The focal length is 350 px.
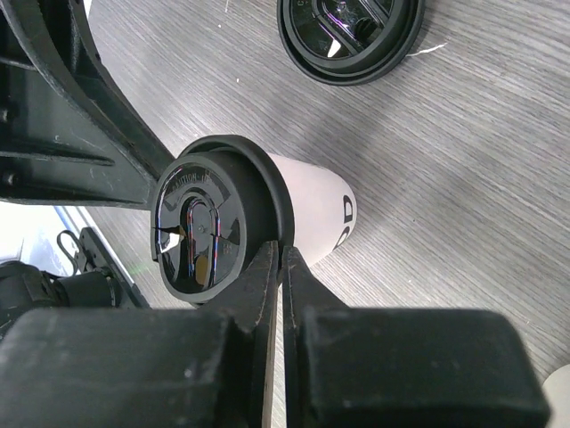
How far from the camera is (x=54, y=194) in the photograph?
0.564 ft

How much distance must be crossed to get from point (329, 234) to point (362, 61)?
10.2 centimetres

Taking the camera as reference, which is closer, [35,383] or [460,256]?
[35,383]

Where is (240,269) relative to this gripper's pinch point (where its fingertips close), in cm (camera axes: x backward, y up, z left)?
(0.6, -0.5, 1.6)

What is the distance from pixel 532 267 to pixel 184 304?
12.69 inches

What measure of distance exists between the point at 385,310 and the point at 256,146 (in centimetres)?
13.2

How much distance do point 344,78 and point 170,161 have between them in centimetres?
12.1

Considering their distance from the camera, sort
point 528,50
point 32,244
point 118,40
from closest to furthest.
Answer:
point 528,50
point 118,40
point 32,244

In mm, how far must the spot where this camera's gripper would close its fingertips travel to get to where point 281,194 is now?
26

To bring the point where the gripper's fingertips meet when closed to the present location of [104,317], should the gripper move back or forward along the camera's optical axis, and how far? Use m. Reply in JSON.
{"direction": "back", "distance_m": 0.116}

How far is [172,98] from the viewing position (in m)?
0.36

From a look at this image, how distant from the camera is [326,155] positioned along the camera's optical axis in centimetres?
26.2

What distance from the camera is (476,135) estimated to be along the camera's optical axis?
202 millimetres

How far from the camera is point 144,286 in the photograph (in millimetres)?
429

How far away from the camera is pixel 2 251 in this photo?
67.6 centimetres

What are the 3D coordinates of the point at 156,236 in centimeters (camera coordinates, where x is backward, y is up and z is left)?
(-17.8, -1.2, 6.7)

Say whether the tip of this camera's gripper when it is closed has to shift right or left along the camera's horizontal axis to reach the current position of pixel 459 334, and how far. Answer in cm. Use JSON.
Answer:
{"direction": "right", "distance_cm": 1.9}

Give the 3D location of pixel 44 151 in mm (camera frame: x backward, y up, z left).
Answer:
(-162, 29, 113)

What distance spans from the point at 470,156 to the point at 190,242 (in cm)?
16.6

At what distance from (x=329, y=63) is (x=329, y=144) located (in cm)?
6.4

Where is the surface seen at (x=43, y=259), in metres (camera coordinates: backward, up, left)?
(-0.616, -0.081, 0.434)

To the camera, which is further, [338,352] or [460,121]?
[460,121]

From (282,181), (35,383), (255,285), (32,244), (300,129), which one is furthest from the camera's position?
(32,244)

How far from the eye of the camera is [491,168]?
7.82 inches

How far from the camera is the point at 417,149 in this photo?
0.22 metres

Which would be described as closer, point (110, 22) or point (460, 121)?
point (460, 121)

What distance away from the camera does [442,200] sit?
21.6 centimetres
